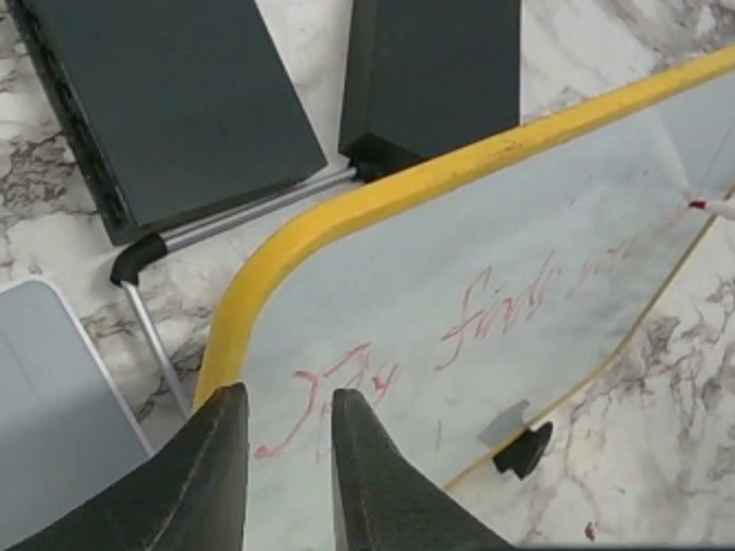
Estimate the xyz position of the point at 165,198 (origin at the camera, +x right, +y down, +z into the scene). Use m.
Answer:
(-0.077, -0.029, 0.327)

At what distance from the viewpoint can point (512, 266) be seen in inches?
9.04

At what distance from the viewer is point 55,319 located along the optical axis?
287 millimetres

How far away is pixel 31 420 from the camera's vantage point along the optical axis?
0.901 feet

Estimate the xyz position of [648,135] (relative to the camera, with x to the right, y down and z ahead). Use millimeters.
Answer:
(77, -38, 239)

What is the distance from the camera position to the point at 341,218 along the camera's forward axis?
14.7cm

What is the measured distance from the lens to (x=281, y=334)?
0.160 m

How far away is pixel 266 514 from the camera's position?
0.222m

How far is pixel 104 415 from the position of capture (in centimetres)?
29.0

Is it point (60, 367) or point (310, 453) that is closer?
point (310, 453)

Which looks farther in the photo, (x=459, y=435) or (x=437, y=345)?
(x=459, y=435)

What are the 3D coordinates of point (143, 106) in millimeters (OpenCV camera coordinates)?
(-87, -66, 332)

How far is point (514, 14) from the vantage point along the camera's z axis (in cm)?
49.6

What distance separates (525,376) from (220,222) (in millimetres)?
141

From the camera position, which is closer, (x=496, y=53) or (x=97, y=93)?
(x=97, y=93)

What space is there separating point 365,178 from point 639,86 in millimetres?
213

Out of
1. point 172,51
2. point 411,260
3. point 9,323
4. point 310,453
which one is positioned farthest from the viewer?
point 172,51

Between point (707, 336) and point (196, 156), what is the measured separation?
382 millimetres

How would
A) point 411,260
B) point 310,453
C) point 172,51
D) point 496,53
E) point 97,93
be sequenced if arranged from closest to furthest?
point 411,260 < point 310,453 < point 97,93 < point 172,51 < point 496,53

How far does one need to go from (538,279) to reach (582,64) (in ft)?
1.156

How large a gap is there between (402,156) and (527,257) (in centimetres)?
19.0

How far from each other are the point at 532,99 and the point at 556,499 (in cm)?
23.5

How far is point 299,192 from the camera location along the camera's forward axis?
0.395m
